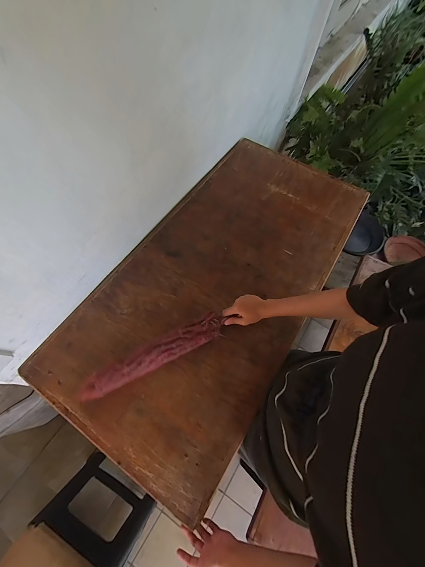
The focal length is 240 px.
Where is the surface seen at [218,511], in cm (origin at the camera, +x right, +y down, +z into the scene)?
(2.6, 103.9, 107.4)

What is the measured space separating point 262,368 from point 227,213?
0.518 meters

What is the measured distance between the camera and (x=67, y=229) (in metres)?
0.519

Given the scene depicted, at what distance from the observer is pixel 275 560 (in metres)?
0.373

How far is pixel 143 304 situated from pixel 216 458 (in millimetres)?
420

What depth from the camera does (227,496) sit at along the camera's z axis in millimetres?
1096

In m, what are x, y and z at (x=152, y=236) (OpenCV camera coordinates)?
(-0.197, -0.154, 0.778)

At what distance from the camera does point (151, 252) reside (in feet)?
2.496

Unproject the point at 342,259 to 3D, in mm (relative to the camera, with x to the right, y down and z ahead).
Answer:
(712, -129, 1306)

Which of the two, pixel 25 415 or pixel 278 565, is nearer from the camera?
pixel 278 565

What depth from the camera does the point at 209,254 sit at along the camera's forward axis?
2.495 ft

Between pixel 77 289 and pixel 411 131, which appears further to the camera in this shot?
pixel 411 131

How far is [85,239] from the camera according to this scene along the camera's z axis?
0.576m

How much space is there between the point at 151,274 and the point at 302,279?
466mm

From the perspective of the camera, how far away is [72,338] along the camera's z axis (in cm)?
63.6

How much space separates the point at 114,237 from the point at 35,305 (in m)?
0.250

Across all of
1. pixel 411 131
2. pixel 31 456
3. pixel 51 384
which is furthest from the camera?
pixel 411 131

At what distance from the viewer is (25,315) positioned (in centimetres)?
53.8

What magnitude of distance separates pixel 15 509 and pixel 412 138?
2.691 metres

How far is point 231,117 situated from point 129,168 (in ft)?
3.232

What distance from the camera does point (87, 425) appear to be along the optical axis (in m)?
0.552

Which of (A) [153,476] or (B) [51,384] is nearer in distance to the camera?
(A) [153,476]

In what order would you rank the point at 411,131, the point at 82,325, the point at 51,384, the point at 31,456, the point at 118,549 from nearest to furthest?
1. the point at 51,384
2. the point at 82,325
3. the point at 118,549
4. the point at 31,456
5. the point at 411,131
